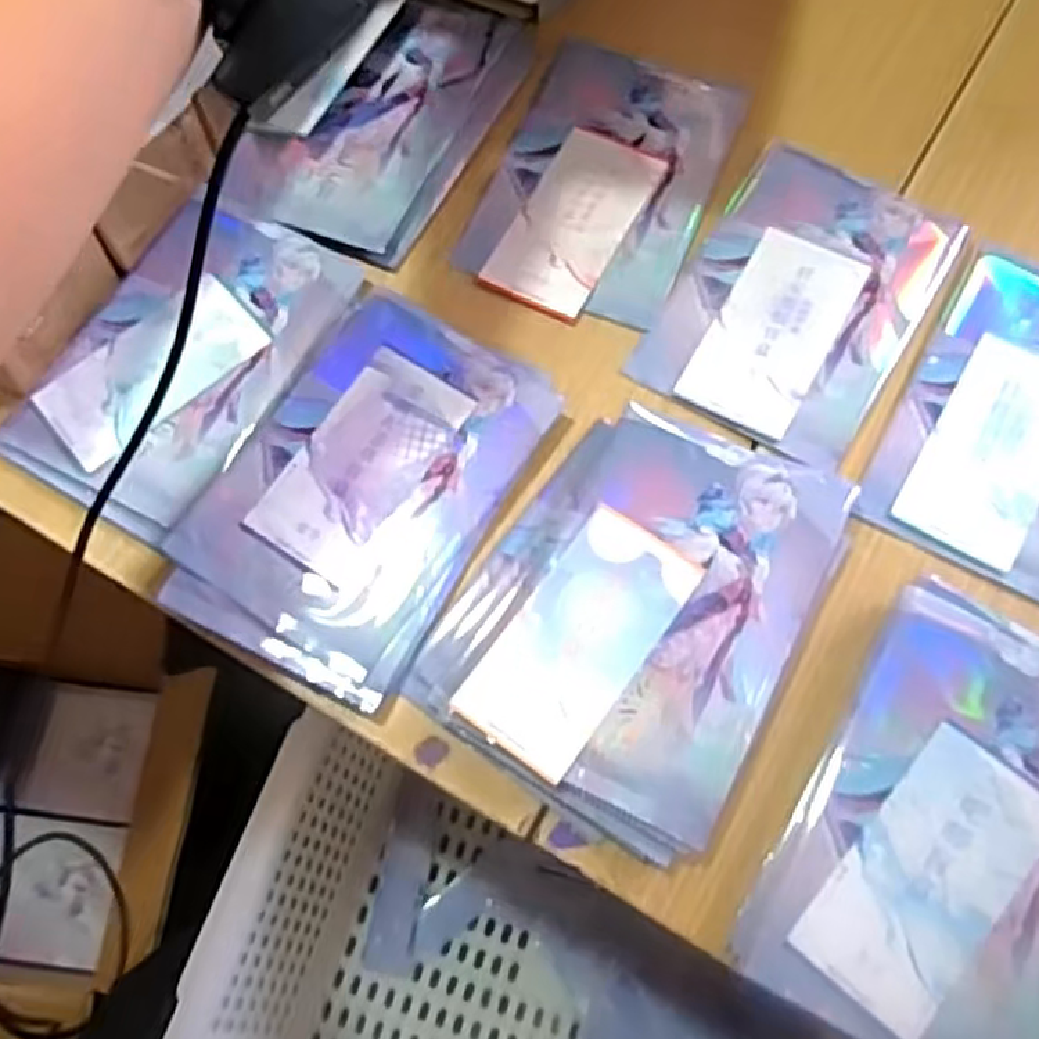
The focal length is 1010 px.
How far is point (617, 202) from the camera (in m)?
0.561
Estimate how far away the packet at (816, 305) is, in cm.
53.0
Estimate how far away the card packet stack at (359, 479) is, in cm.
49.3
